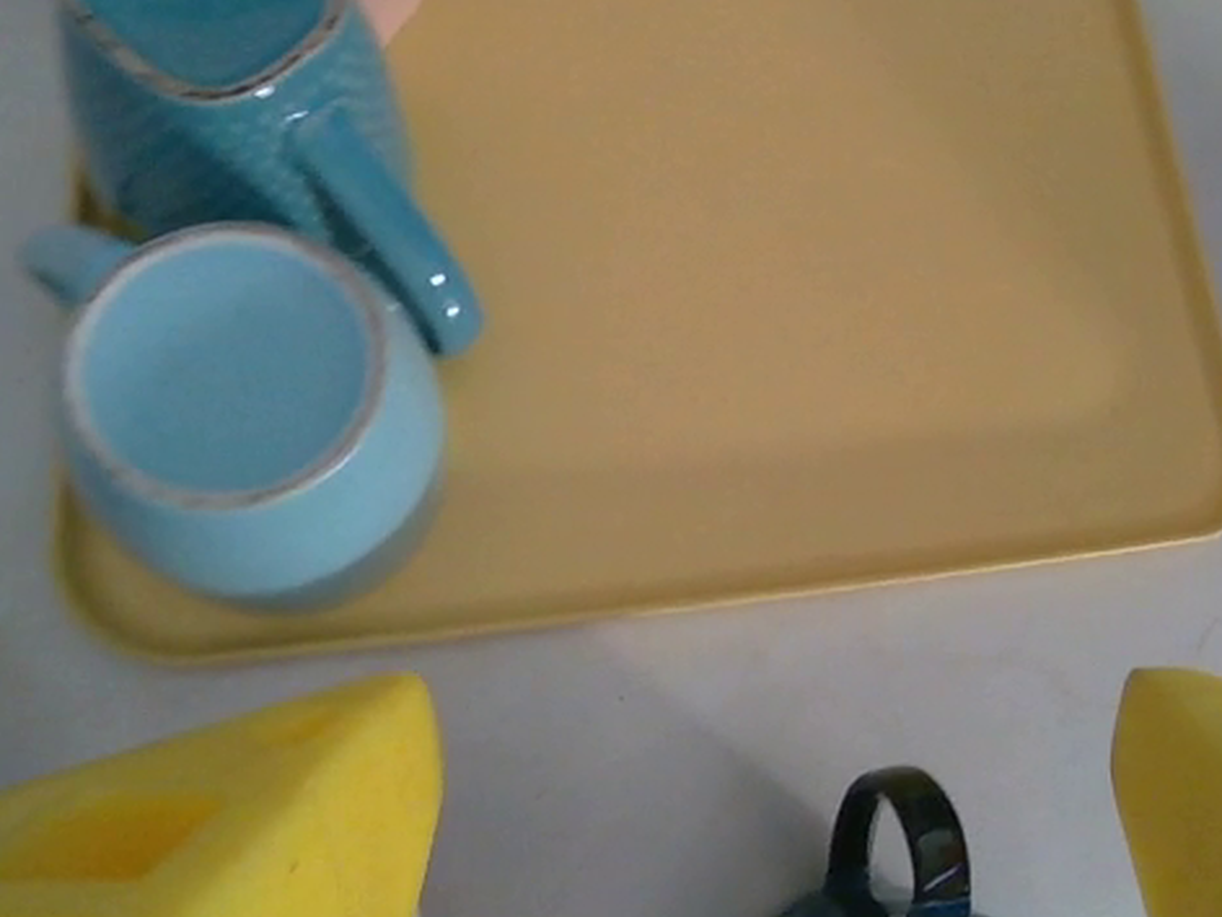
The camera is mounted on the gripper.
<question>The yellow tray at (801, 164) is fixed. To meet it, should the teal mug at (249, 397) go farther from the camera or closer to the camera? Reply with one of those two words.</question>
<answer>Farther</answer>
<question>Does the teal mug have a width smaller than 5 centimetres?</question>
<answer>No</answer>
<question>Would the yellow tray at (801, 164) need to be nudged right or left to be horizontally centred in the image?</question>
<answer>Left</answer>
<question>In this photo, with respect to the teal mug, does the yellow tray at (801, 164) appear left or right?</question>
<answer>Right</answer>
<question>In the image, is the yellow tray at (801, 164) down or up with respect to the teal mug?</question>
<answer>Up</answer>
